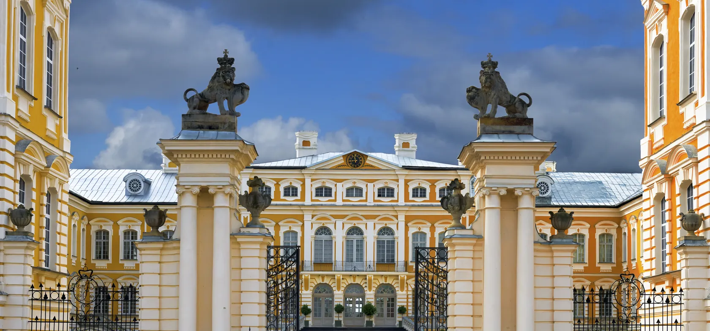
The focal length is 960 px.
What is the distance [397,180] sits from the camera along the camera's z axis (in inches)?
2265

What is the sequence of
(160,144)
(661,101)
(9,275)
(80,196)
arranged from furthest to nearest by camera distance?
(80,196) → (661,101) → (9,275) → (160,144)

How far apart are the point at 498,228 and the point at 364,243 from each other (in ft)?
129

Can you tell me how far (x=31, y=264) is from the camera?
73.2 ft

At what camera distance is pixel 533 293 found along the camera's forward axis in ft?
60.8

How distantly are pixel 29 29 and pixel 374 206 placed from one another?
34304 mm

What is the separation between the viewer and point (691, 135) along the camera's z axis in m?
24.4

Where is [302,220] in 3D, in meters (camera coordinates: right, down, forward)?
(-3.10, 3.28, 57.38)

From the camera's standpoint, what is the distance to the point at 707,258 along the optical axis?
21.7 m

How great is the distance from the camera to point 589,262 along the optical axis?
54.0 metres

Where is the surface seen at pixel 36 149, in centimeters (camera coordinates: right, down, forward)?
(-825, -42, 2500)

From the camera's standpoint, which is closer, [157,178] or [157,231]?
[157,231]

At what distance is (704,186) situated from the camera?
78.1 ft

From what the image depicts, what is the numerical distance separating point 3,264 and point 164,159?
38634 mm

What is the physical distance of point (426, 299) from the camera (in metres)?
20.2

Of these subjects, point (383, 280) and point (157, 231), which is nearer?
point (157, 231)

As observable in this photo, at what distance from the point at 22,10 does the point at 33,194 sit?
4760 millimetres

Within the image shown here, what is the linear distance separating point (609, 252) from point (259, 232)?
3918 centimetres

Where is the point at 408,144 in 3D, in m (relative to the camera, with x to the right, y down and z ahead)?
(3.41, -1.33, 61.50)

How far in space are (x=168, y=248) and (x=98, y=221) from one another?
3759 centimetres

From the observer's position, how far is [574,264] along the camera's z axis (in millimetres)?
54125

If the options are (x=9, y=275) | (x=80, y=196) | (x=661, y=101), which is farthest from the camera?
(x=80, y=196)
